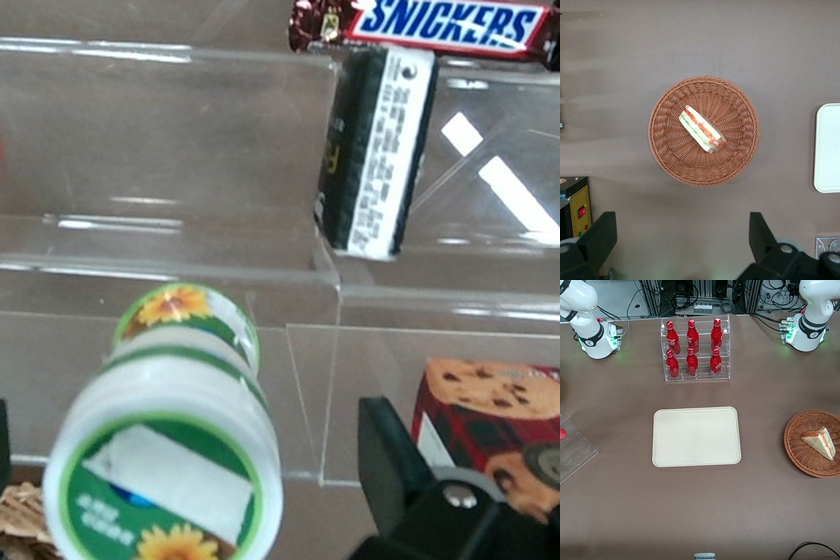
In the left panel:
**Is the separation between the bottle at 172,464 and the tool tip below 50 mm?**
yes

